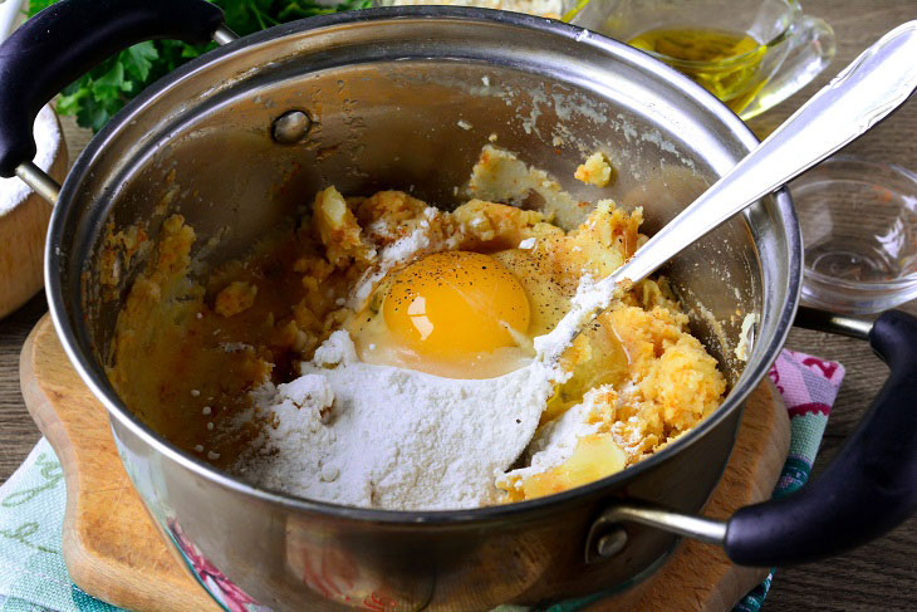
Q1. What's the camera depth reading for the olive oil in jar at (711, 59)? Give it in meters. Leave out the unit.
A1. 0.489

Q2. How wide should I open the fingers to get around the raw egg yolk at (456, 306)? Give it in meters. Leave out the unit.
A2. 0.040

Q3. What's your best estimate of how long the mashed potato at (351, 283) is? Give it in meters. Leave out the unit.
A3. 0.163

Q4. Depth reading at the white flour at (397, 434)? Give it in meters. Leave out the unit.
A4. 0.358

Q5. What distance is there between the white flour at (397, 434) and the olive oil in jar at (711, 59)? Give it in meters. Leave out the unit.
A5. 0.205

